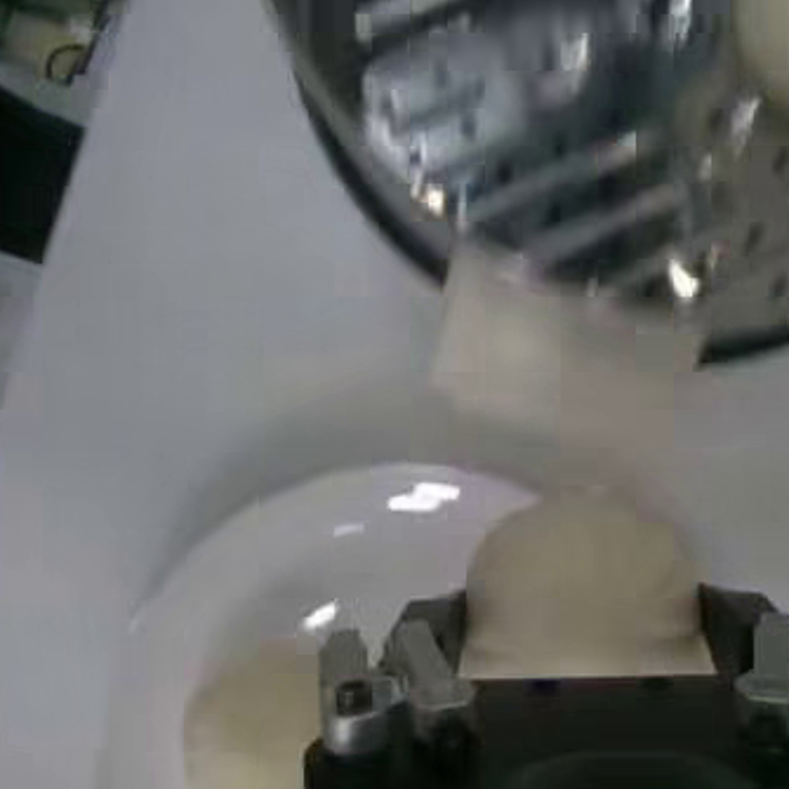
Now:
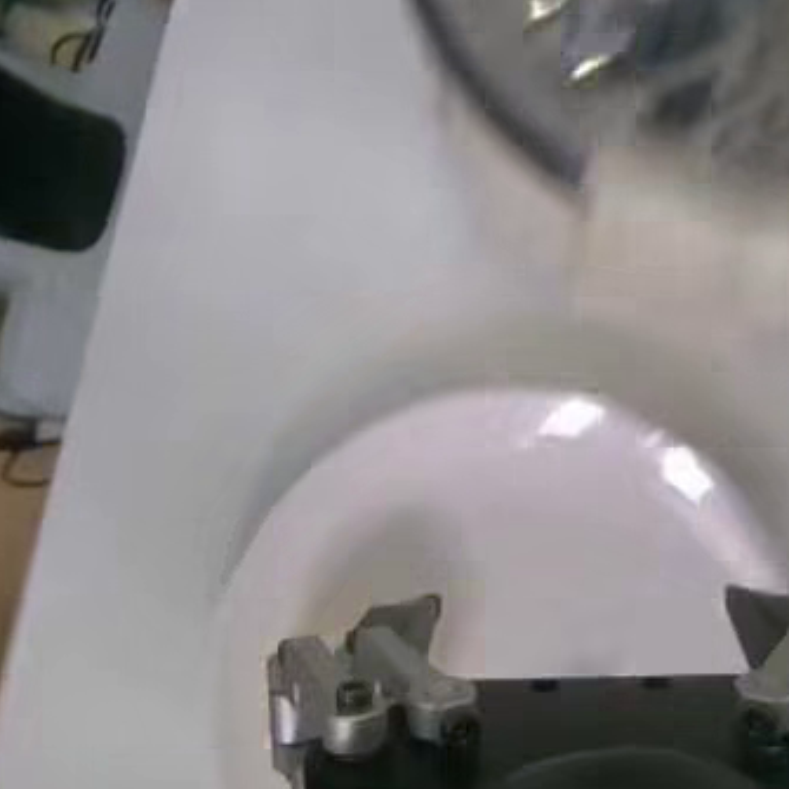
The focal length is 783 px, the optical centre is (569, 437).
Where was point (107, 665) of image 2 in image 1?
out of view
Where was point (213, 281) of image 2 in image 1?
[134, 334]
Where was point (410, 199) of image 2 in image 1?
[341, 263]
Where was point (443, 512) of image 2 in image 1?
[347, 582]
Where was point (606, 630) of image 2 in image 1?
hidden
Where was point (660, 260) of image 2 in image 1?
[527, 377]
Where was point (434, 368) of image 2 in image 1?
[351, 435]
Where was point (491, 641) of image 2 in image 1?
hidden
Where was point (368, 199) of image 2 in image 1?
[298, 261]
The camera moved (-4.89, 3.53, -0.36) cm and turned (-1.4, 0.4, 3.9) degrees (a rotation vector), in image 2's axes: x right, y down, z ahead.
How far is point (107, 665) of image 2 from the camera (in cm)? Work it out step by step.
In image 1: out of view, so can't triangulate
Depth by eye: about 40.2 cm
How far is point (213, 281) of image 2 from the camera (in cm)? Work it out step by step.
In image 1: (134, 334)
Lens distortion: small
Without the rotation = (134, 334) rotated by (1.4, -0.4, -3.9) degrees = (119, 344)
Shift in x = 119 - 213 = -94 px
Pixels from centre = 119 - 569 = -450 px
Depth = (focal length * move right - pixels from centre * move ahead) / shift = (783 * (-4.89) - (-450) * (-0.36)) / (-94) = (-3828.87 - 162) / (-94) = -3990.87 / (-94) = 42.5 cm
